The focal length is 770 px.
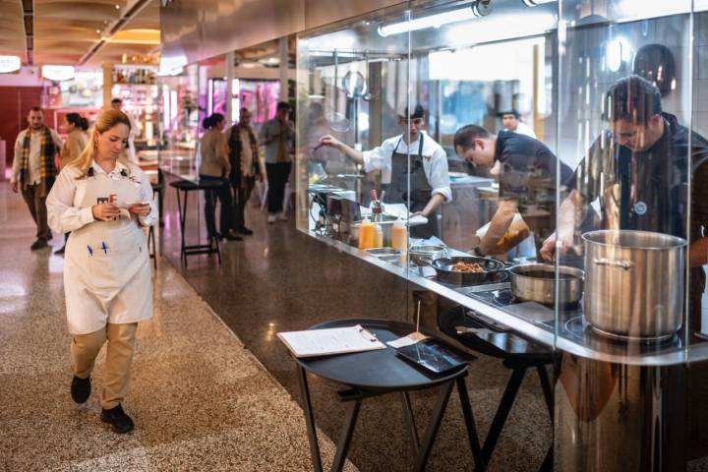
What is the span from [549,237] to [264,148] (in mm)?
2564

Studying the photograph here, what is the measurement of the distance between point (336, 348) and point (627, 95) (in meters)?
1.12

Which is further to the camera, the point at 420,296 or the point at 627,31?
the point at 420,296

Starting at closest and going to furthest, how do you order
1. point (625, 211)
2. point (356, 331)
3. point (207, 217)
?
point (625, 211)
point (356, 331)
point (207, 217)

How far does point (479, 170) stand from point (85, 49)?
15939 mm

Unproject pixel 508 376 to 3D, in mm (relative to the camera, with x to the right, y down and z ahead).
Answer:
(496, 448, 2455)

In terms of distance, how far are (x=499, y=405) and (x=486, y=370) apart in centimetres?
13

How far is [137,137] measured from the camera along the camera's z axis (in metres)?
17.8

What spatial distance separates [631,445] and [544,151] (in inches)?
46.6

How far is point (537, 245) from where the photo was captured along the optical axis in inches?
114

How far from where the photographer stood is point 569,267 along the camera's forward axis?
2.21 meters

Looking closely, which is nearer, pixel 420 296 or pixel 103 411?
pixel 420 296

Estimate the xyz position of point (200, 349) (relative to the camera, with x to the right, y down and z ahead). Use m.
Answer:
(-1.03, 0.76, 5.14)

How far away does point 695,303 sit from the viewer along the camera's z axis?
2.13 meters

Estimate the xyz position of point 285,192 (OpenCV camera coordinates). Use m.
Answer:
(-0.40, -0.26, 4.54)

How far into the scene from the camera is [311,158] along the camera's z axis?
13.9 feet

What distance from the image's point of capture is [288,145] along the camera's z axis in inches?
177

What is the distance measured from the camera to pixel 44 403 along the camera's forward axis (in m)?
4.16

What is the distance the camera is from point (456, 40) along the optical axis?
152 inches

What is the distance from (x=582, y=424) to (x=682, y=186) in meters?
0.70

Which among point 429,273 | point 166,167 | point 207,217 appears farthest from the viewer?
point 166,167

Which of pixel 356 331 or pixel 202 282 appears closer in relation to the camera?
pixel 356 331

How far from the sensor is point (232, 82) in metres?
5.52
